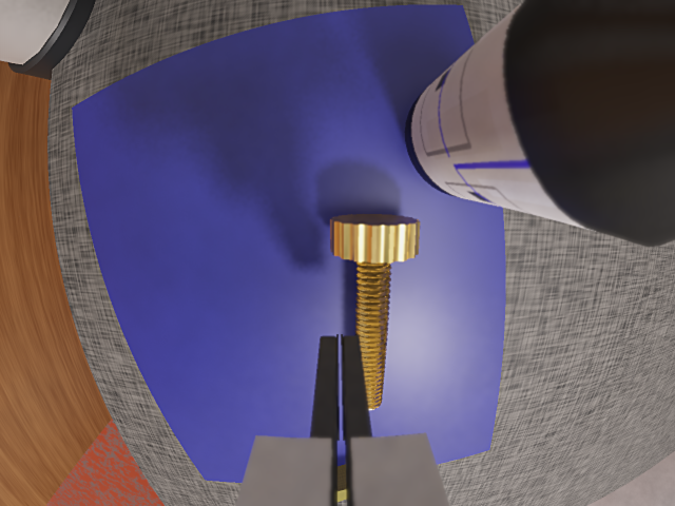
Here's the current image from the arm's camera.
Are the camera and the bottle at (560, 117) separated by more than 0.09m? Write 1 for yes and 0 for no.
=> 0
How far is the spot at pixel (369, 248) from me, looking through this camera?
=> 0.116m
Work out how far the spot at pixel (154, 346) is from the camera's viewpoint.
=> 0.171m
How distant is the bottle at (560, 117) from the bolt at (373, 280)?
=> 0.102m
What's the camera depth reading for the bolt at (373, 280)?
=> 0.131m
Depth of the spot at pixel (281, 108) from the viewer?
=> 0.138m
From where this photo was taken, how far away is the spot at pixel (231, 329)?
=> 0.166m
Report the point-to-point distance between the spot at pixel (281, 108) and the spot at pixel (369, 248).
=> 0.081m
